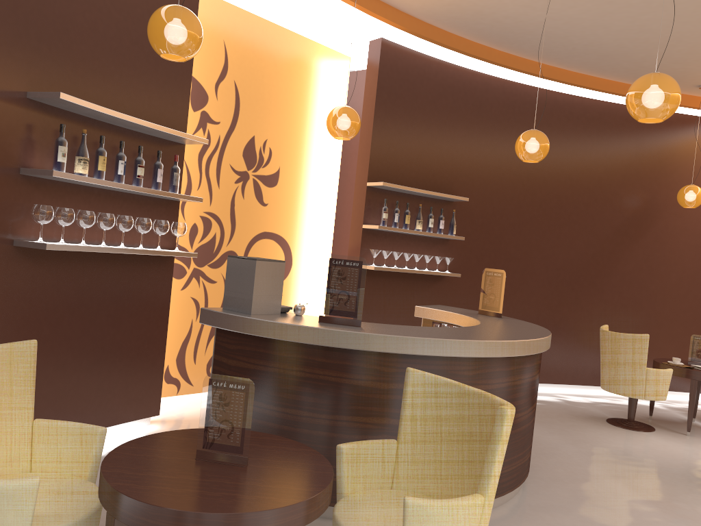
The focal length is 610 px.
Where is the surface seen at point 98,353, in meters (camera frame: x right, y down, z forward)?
(-1.76, 0.63, 4.25)

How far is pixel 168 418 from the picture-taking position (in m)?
5.06

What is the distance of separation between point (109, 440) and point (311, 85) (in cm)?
419

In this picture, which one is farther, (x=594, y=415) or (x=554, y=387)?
(x=554, y=387)

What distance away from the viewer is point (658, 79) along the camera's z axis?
351 centimetres

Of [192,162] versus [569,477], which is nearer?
[569,477]

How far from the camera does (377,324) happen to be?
3840mm

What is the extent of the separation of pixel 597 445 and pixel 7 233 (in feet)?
16.6

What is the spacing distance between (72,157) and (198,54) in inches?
86.4

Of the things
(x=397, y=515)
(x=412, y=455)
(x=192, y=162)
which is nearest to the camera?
(x=397, y=515)

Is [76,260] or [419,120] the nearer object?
[76,260]

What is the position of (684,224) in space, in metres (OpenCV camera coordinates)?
(4.46, -0.52, 8.11)

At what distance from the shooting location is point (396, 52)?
6491 mm

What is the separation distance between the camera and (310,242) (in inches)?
272

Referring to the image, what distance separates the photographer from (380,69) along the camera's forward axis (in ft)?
20.9

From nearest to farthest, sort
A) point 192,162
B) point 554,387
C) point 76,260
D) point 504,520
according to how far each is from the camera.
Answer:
point 504,520
point 76,260
point 192,162
point 554,387

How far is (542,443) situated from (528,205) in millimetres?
3200

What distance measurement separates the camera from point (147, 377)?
466 centimetres

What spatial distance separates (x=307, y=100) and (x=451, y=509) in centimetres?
529

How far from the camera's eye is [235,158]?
6050mm

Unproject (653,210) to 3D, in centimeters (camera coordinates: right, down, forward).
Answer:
(401, -69, 804)

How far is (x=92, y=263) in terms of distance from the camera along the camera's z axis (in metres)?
4.13

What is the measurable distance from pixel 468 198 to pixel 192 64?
3.46 m
